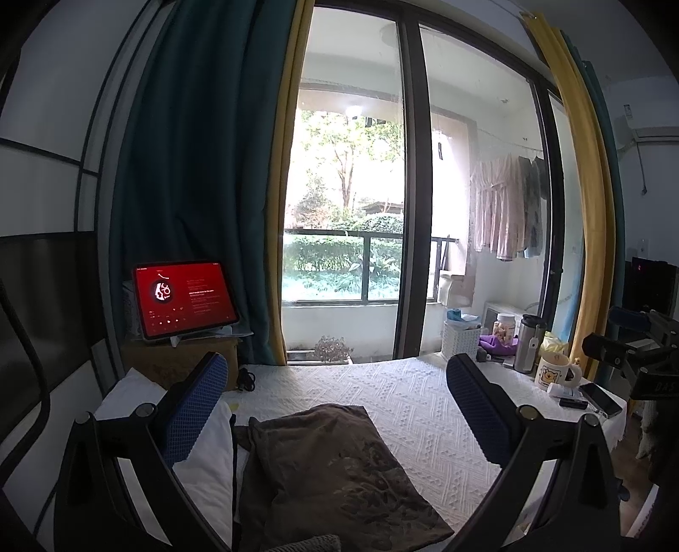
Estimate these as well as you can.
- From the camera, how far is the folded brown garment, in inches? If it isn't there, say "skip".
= 12.6
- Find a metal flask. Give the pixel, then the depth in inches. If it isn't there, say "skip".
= (528, 344), 22.5 inches
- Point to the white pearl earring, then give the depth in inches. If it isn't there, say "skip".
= skip
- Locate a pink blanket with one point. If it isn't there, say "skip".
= skip
